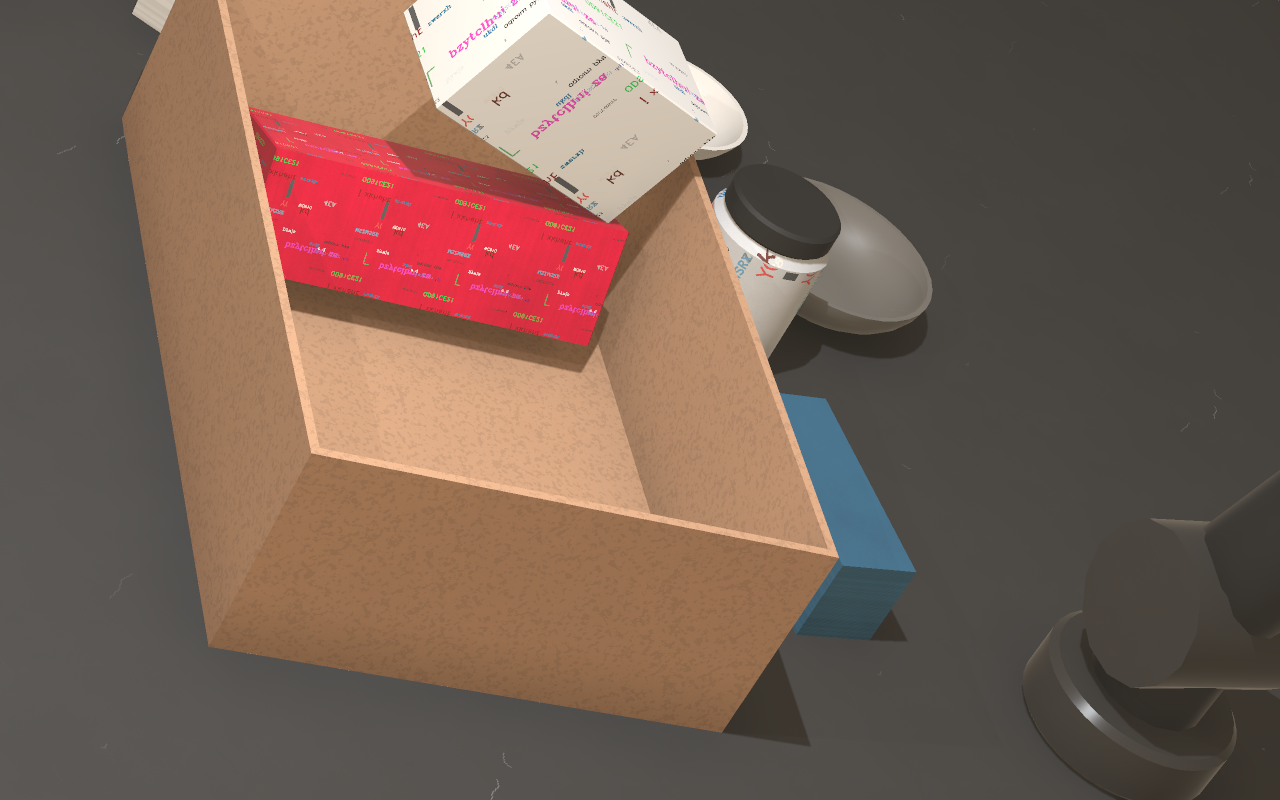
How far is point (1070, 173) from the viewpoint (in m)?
2.154

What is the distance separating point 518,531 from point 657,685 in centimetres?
13.2

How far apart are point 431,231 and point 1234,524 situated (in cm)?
42.2

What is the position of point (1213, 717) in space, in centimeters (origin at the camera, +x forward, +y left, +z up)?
(169.5, -29.4, -16.3)

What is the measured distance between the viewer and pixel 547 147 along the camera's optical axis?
1.643 m

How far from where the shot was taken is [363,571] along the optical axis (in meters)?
1.440

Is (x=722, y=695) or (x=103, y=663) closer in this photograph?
(x=103, y=663)

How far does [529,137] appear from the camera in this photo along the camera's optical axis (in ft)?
5.363

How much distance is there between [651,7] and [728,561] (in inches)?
26.15

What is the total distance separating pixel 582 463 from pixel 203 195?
24.0 cm

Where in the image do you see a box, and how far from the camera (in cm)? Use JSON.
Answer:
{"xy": [433, 230], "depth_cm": 165.4}

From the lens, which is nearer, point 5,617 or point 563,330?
point 5,617

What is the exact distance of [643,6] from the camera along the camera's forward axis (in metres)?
2.064

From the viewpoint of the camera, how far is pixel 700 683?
60.56 inches

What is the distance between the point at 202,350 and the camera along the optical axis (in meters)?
1.535

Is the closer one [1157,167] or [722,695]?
[722,695]

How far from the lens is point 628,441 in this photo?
1.703 meters

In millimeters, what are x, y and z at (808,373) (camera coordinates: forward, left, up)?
(1834, -94, 15)
